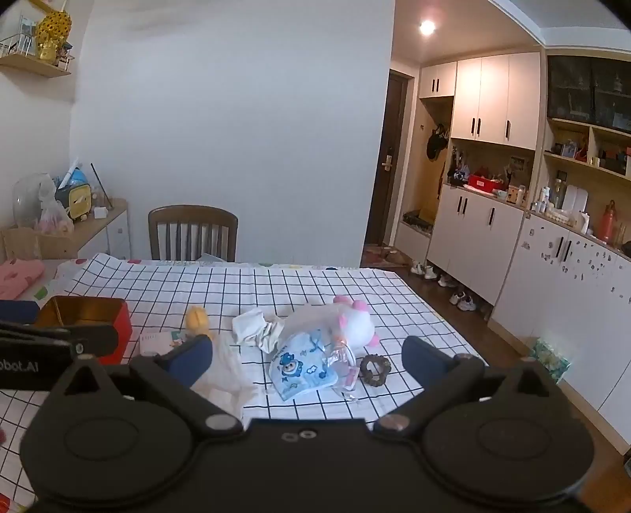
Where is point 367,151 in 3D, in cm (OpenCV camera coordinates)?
(30.9, -63.0, 145.5)

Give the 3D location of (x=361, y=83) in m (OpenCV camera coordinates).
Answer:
(0.272, -0.966, 1.287)

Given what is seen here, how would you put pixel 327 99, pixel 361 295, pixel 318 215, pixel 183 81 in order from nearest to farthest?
pixel 361 295 < pixel 183 81 < pixel 327 99 < pixel 318 215

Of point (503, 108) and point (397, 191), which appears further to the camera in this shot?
point (397, 191)

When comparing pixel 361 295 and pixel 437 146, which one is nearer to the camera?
pixel 361 295

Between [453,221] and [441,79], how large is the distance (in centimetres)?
151.5

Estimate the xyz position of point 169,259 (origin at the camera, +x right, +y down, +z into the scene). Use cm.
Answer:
(-69.4, -5.3, 134.2)

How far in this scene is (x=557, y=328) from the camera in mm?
1417

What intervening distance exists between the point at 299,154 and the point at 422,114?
233.1 centimetres

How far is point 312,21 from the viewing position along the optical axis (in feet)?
3.555

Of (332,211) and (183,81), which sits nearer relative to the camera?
(183,81)

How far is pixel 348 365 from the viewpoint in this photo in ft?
1.519

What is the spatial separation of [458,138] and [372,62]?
1.497 m

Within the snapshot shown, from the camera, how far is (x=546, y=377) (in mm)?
64

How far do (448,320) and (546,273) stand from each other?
876 mm

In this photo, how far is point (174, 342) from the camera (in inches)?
17.34

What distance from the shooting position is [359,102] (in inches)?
52.40

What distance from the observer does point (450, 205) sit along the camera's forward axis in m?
2.478

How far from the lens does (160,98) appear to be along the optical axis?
3.523 ft

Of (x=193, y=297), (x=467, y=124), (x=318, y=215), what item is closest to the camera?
(x=193, y=297)

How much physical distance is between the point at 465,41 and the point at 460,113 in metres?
0.730

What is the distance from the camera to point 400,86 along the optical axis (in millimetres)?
2774

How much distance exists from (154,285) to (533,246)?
7.261 feet
